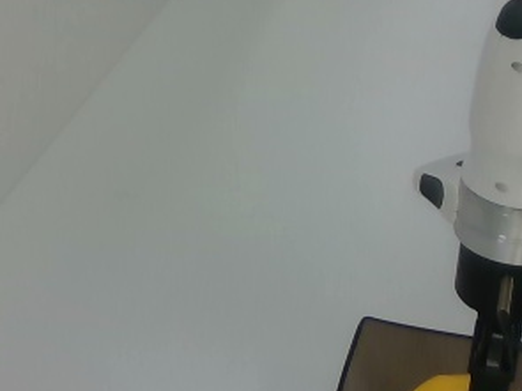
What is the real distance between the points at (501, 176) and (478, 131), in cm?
3.3
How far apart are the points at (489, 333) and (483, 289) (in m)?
0.04
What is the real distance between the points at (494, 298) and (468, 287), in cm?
2.2
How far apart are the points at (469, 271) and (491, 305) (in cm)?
2.8
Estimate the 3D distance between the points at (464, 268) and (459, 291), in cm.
2.3
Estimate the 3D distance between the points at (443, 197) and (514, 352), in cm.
13.2
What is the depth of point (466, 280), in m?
0.80
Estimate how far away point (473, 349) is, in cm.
82.4
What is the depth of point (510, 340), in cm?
79.4
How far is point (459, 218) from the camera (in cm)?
77.5
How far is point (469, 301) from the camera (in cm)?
79.8
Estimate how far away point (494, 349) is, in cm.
79.3
